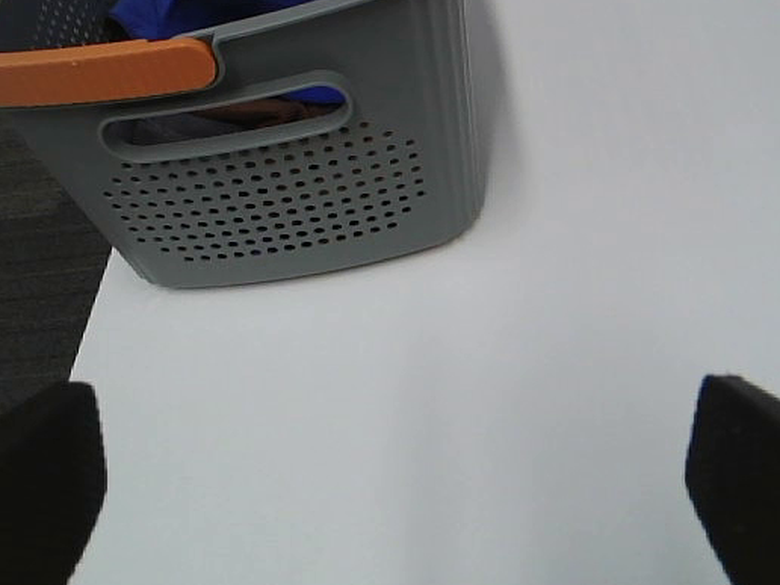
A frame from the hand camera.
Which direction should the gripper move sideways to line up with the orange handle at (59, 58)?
Left.
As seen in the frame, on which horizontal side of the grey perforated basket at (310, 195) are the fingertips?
Right.
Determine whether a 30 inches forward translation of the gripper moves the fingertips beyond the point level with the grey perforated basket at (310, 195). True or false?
True.
